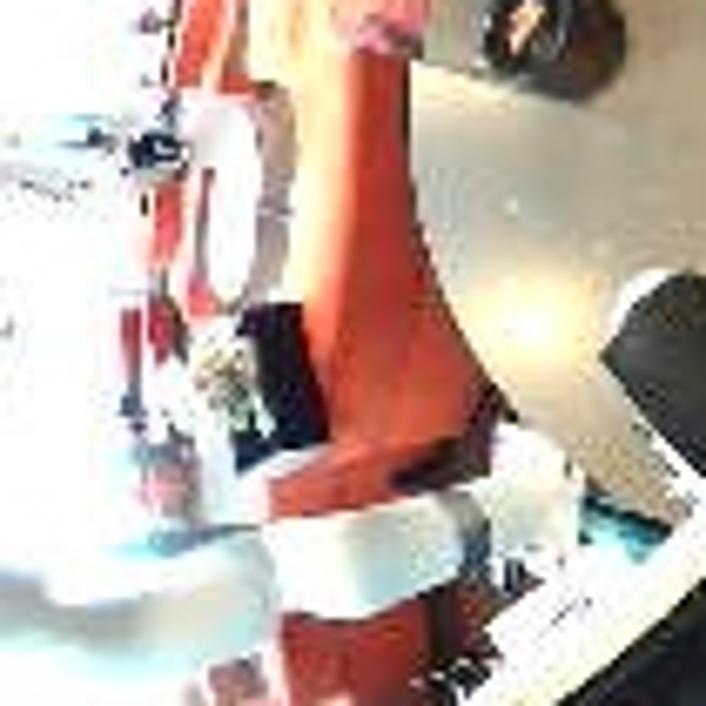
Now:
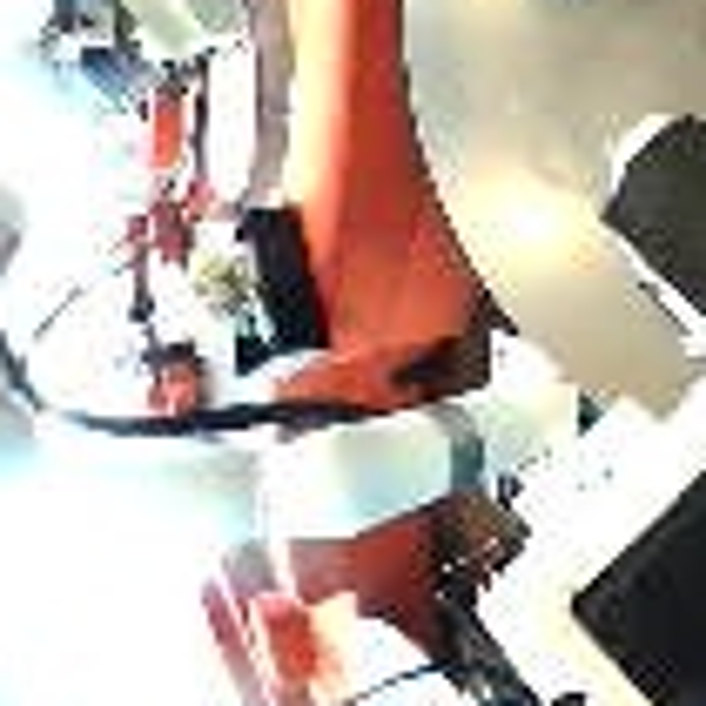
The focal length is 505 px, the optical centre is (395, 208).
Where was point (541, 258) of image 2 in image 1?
[542, 361]
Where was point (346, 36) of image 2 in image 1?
[351, 143]
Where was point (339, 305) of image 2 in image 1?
[338, 404]
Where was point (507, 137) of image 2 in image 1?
[507, 244]
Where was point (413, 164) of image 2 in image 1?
[416, 265]
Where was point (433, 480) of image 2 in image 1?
[437, 564]
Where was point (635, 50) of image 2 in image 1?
[626, 158]
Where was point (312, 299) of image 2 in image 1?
[312, 395]
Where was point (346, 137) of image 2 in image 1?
[348, 241]
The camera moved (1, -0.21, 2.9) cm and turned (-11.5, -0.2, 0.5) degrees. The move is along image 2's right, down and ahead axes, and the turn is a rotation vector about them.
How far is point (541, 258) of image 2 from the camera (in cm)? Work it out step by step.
Match in image 1: (542, 361)
Lens distortion: small
Corrected for the turn = (542, 361) rotated by (11.5, 0.2, -0.5) degrees = (539, 254)
Shift in y = 254 - 258 = -4 px, too small to triangulate
Depth by eye ≈ 47.7 cm
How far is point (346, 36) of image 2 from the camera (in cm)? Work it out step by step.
Match in image 1: (351, 143)
Lens distortion: small
Corrected for the turn = (351, 143) rotated by (11.5, 0.2, -0.5) degrees = (350, 36)
Shift in x = 350 - 346 = 4 px, too small to triangulate
Depth by eye ≈ 105.6 cm
